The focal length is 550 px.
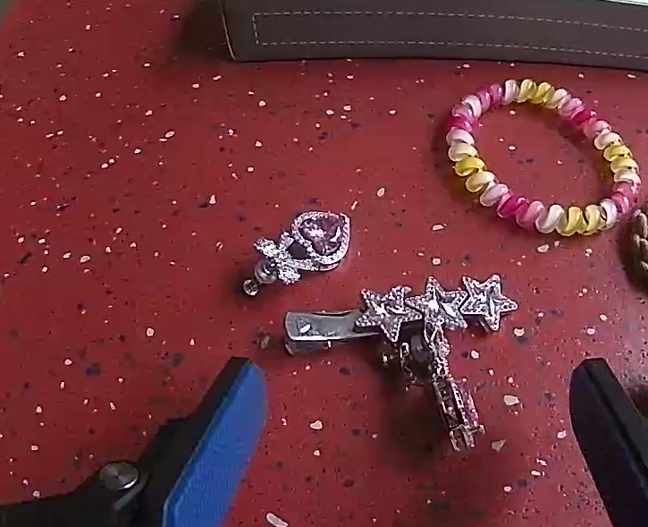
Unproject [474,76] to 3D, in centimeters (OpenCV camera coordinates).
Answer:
(5.8, -7.4, 20.4)

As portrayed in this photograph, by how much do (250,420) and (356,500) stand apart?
36 mm

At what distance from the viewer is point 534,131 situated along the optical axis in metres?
0.185

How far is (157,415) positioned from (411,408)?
0.068m

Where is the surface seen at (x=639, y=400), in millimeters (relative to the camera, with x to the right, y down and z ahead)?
(84, 39, 130)

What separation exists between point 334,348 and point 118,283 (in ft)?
0.240

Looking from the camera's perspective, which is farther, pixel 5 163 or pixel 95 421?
pixel 5 163

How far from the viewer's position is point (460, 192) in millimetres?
173

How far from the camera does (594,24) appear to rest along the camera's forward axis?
18.3cm

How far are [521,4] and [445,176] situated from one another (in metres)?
0.076

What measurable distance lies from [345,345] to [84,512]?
8.8cm

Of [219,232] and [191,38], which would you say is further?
[191,38]

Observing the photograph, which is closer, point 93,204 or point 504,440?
point 504,440

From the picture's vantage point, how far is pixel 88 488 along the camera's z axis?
0.259ft

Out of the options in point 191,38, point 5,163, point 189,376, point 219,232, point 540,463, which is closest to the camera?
point 540,463

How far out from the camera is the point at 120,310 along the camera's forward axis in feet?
0.534

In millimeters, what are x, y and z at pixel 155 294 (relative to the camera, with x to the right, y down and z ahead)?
(-52, 10, 164)

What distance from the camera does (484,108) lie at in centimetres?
18.7

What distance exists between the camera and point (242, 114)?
20.3 cm

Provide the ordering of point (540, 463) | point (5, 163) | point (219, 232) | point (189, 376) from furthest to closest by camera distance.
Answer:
point (5, 163) → point (219, 232) → point (189, 376) → point (540, 463)

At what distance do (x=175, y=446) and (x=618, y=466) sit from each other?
0.076 metres

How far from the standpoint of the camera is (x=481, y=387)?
13.8 cm

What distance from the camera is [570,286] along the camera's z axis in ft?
0.494
